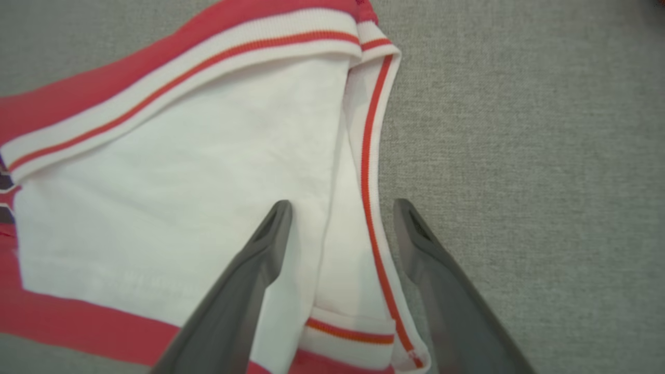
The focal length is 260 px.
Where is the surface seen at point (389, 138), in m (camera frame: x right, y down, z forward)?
(0.027, -0.022, 0.120)

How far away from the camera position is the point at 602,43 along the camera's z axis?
0.116 meters

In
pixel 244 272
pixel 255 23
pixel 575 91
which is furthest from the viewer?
pixel 575 91

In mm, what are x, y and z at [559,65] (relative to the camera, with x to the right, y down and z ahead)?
(108, -57, 117)

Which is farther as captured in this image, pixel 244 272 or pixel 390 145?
pixel 390 145

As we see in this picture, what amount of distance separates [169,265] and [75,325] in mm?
76

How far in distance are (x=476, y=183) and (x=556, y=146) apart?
0.039 m

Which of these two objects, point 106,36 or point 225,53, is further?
point 106,36

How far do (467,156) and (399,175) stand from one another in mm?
32

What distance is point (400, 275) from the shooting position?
0.363 feet

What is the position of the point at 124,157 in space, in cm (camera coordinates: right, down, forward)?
(-8.9, -1.2, 10.8)

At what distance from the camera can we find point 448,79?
12.1cm

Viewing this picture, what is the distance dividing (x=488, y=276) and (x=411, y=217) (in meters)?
0.048

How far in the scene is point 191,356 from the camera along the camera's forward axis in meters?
0.053

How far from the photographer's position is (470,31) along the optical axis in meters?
0.125

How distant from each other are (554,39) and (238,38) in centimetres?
14.6

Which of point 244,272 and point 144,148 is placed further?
point 144,148

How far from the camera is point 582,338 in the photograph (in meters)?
0.100

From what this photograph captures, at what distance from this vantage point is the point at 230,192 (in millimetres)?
111

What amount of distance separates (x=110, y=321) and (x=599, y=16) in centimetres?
28.8

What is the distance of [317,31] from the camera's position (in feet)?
0.304

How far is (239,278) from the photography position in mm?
70

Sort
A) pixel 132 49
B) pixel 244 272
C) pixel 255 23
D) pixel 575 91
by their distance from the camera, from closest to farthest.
1. pixel 244 272
2. pixel 255 23
3. pixel 575 91
4. pixel 132 49
